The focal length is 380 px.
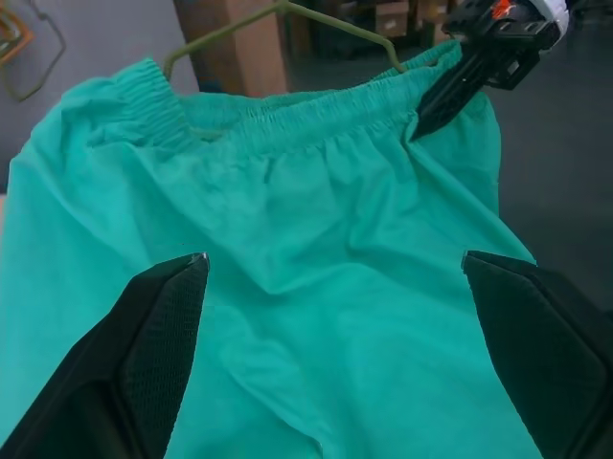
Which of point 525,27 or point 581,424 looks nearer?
point 581,424

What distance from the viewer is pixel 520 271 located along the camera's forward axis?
82 mm

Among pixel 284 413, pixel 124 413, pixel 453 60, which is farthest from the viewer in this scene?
pixel 453 60

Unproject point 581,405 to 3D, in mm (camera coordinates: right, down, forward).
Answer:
(46, 29, 63)

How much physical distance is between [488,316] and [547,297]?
0.082 ft

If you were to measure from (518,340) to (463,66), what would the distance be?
230 millimetres

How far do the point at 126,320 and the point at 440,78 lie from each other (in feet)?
0.861

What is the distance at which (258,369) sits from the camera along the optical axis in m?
0.198

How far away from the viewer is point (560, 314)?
0.068m

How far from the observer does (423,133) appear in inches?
10.57

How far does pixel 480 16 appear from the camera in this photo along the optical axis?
254 mm

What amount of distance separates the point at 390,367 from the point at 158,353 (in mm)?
166

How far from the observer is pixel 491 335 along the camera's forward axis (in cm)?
9.4

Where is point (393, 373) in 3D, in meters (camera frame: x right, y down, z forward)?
(0.047, 0.078, 0.207)

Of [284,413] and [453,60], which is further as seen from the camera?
[453,60]

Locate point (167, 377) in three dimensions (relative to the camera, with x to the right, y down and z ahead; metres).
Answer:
(-0.028, 0.029, 0.075)

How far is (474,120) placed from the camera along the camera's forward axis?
28.0 cm

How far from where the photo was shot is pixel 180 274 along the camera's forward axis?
0.279 ft

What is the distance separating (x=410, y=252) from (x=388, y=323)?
51 mm

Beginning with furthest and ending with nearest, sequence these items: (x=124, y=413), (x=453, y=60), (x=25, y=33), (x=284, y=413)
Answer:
(x=25, y=33), (x=453, y=60), (x=284, y=413), (x=124, y=413)

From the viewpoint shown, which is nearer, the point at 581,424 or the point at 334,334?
the point at 581,424

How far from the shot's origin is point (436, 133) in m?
0.275

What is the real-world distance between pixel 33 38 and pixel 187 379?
0.725 m
